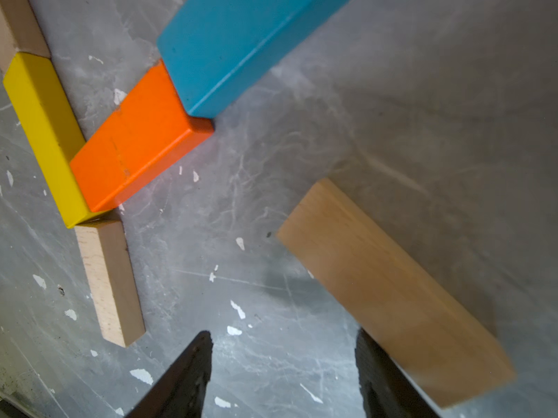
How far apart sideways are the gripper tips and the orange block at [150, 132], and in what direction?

left by 5.8 centimeters

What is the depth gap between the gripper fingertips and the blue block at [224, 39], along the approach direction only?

3.0 centimeters

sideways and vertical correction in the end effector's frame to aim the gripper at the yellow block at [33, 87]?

left by 13.7 centimeters / up by 8.7 centimeters

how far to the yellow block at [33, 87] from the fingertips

18.0 centimeters

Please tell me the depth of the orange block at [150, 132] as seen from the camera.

10.3 centimeters

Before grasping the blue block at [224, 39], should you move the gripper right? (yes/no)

no

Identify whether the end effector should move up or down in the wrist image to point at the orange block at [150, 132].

up

